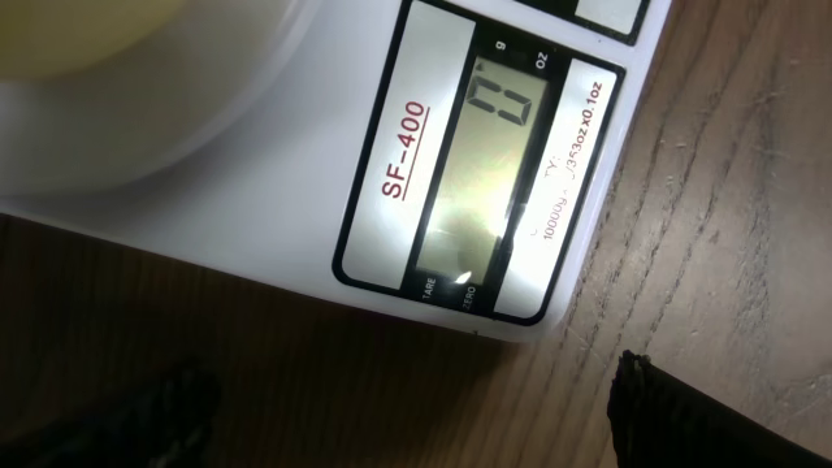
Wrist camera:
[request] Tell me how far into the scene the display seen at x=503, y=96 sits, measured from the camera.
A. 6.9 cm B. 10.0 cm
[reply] B
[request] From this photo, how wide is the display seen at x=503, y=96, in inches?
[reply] 0.7 in
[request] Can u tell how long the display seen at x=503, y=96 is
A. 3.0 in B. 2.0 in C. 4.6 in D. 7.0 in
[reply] B
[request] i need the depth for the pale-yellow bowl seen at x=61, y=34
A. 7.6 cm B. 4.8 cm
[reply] A
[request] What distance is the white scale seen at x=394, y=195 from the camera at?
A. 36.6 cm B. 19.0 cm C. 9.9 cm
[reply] C
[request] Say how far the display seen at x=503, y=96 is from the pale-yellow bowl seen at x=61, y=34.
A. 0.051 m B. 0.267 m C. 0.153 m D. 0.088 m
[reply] D
